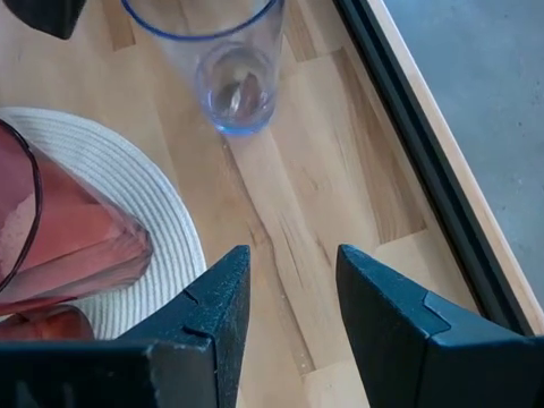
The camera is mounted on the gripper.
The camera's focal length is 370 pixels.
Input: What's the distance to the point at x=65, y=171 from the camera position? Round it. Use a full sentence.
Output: The z-distance from the camera to the point at x=65, y=171 is 18 cm.
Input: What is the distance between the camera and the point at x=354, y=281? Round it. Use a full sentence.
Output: The distance from the camera to the point at x=354, y=281 is 9 cm.
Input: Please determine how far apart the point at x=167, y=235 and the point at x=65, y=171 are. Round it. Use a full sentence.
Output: The vector from the point at x=167, y=235 to the point at x=65, y=171 has a length of 13 cm.
